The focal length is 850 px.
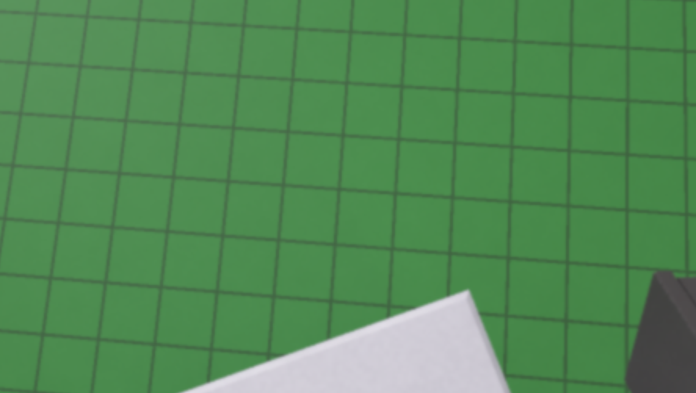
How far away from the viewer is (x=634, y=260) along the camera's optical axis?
0.18 m

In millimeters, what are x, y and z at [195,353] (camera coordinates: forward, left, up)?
(178, 33, -33)

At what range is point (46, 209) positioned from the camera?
0.601 feet

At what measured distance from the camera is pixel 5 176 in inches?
7.26

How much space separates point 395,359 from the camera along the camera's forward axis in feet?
0.32

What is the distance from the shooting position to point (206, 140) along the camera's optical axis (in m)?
0.19

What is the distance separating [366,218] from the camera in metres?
0.18

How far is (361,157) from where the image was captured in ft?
0.62

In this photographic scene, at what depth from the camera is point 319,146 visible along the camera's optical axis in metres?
0.19

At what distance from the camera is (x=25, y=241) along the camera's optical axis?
182 millimetres
